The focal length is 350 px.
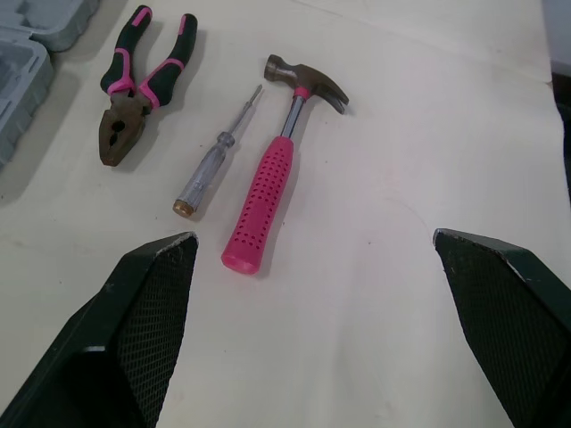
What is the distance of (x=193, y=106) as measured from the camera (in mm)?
259

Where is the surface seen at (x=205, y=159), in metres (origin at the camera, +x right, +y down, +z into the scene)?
(-0.056, -0.037, 0.236)

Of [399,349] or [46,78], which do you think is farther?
[46,78]

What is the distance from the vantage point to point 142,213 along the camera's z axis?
21.8cm

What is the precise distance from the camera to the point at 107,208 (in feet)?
0.710

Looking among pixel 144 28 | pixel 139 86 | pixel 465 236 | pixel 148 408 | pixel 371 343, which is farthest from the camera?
pixel 144 28

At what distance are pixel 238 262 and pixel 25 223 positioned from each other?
130mm

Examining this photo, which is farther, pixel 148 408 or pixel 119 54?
pixel 119 54

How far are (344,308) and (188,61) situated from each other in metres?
0.222

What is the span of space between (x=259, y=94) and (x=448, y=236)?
0.218m

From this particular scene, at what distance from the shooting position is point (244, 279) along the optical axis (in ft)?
0.693

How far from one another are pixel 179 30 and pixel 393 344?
28.2cm

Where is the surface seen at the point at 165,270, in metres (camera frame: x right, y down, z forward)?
(-0.027, 0.012, 0.076)

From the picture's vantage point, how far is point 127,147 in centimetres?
23.1

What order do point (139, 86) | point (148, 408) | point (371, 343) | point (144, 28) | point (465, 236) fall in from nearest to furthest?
point (148, 408)
point (465, 236)
point (371, 343)
point (139, 86)
point (144, 28)

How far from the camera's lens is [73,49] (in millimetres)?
266

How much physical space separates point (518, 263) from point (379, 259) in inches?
6.48

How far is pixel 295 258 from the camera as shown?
0.223m

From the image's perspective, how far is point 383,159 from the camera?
0.886ft

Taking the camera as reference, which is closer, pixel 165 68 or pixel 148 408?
pixel 148 408

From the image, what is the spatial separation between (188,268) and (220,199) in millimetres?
144

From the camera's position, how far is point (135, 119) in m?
0.234

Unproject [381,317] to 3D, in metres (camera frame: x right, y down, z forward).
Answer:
(0.058, 0.064, 0.215)
